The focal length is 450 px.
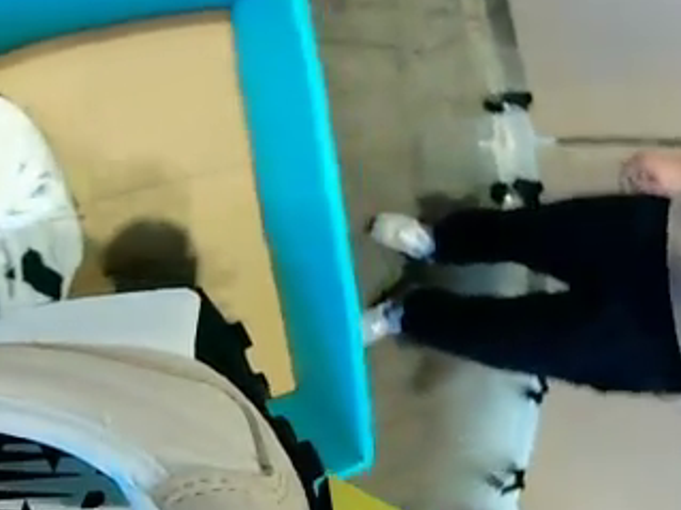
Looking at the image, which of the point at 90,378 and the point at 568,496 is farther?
the point at 568,496

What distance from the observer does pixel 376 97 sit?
1.274 metres

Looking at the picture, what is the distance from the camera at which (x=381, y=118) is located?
128.7 cm

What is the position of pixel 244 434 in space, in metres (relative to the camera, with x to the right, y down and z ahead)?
(-0.019, 0.036, 0.084)

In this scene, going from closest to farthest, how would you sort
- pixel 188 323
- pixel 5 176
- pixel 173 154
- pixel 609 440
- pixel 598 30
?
1. pixel 188 323
2. pixel 5 176
3. pixel 173 154
4. pixel 598 30
5. pixel 609 440

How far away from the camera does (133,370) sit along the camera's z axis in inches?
3.28

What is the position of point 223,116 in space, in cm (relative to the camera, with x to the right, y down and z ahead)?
(-9.3, -11.6, 34.9)

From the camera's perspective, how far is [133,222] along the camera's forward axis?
328mm

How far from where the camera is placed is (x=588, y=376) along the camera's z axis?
687 millimetres

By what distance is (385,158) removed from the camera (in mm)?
1312

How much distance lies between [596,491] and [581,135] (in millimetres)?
1305

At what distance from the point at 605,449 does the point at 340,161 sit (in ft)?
4.538

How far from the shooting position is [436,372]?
153.0 centimetres

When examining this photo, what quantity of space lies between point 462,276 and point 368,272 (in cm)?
37.8

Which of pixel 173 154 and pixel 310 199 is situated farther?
pixel 173 154

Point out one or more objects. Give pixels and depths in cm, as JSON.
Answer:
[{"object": "shoebox", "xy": [295, 218], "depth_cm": 31.1}]

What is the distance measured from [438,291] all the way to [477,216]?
0.744 ft

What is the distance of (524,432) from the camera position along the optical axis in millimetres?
1848
